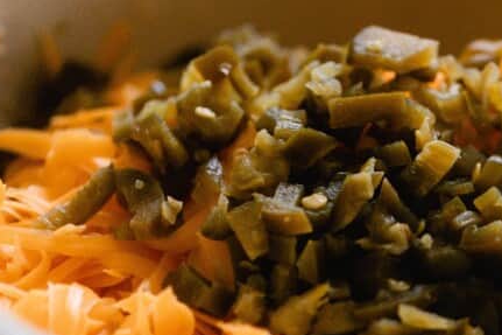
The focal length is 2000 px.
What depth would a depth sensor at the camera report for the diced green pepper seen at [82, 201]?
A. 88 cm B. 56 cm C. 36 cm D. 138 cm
C. 36 cm
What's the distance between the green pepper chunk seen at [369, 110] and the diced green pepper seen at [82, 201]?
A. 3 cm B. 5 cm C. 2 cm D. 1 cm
B. 5 cm
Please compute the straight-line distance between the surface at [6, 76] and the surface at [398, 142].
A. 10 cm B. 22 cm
A. 10 cm
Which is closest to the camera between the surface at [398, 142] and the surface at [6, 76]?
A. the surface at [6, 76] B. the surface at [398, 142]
B. the surface at [398, 142]
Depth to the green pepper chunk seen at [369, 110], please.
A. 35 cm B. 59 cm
A. 35 cm
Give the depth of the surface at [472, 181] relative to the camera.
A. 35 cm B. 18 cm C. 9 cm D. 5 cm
A. 35 cm
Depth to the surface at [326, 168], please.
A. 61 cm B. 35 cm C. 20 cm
B. 35 cm
